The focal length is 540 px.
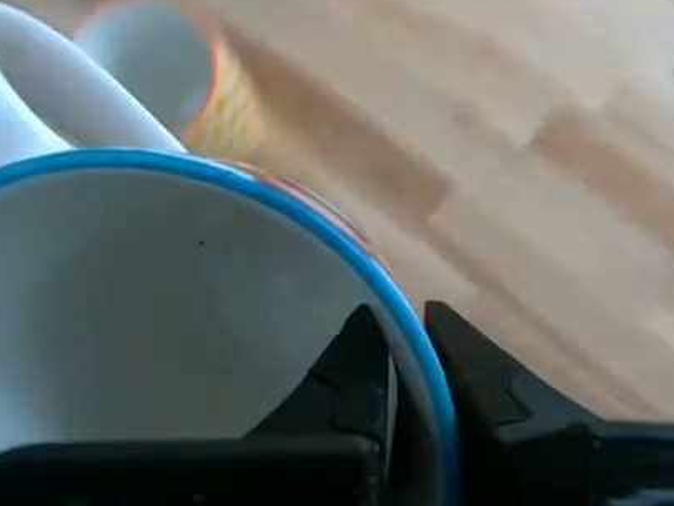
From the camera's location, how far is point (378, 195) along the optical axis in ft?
1.137

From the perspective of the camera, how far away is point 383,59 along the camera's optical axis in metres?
0.350

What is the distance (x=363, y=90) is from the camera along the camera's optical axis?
35.2 cm

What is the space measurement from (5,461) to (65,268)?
0.254 ft

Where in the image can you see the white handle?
[9, 85]

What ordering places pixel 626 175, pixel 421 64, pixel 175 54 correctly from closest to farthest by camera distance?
pixel 175 54 < pixel 626 175 < pixel 421 64

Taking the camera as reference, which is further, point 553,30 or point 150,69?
point 553,30

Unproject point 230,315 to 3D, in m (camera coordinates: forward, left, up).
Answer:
(0.118, 0.023, -0.013)

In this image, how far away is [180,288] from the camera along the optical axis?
0.115 m

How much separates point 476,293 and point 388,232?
0.066m

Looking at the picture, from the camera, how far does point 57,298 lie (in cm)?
10.8

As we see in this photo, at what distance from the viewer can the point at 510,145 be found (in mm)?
333

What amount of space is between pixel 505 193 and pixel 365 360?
276 mm

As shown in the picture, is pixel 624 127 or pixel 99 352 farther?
pixel 624 127

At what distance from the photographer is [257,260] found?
110mm

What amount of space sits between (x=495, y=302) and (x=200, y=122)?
19.9 centimetres

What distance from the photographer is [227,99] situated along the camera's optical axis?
0.895 ft

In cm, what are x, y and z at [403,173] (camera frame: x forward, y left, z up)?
(34.4, -4.3, 5.1)
